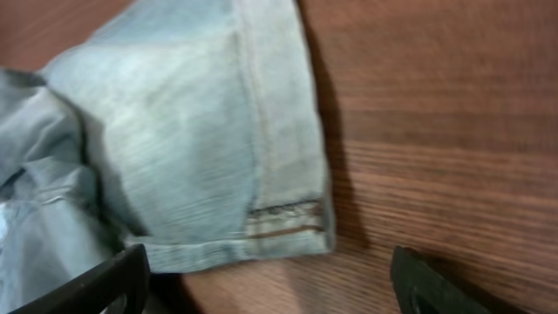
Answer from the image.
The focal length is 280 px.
- Estimate the distance from the camera to the spot at (x=142, y=77). Tell me briefly.
- Looks like 6.0 inches.
- Work out how far the spot at (x=110, y=107) is from the camera's viewpoint. Tell me briefly.
- About 6.4 inches.
- I'd like the distance from the camera to the spot at (x=274, y=286). Tell me briefly.
- I'd say 4.9 inches.
- Tell me the distance from the camera to the spot at (x=143, y=164). Tell me briefly.
- Estimated at 5.8 inches.
- Quick one: the spot at (x=493, y=139) or the spot at (x=331, y=50), which is farther out from the camera? Tell me briefly.
- The spot at (x=331, y=50) is the more distant one.
- Can you tell how far the spot at (x=448, y=200) is from the camera? Tell me briefly.
- It's about 3.7 inches away.
